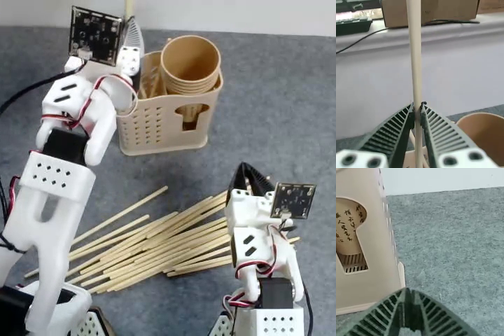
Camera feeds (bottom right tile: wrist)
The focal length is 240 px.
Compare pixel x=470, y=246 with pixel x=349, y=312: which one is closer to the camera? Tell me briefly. Of pixel x=470, y=246 and pixel x=349, y=312, the shallower in depth is pixel x=349, y=312.
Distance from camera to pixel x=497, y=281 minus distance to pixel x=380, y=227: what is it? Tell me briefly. Subtracting the depth of pixel x=380, y=227 from that of pixel x=497, y=281 gives 7.0 cm.
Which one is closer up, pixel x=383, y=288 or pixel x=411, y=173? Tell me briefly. Comparing how far pixel x=383, y=288 and pixel x=411, y=173 are from the camera, the nearer is pixel x=383, y=288.
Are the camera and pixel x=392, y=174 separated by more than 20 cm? yes
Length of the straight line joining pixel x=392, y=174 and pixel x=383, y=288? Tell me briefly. Pixel x=392, y=174 and pixel x=383, y=288 sit about 26.2 cm from each other.
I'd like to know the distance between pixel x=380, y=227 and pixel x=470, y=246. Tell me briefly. Measured point to point, pixel x=380, y=227 and pixel x=470, y=246 are 15.8 cm apart.
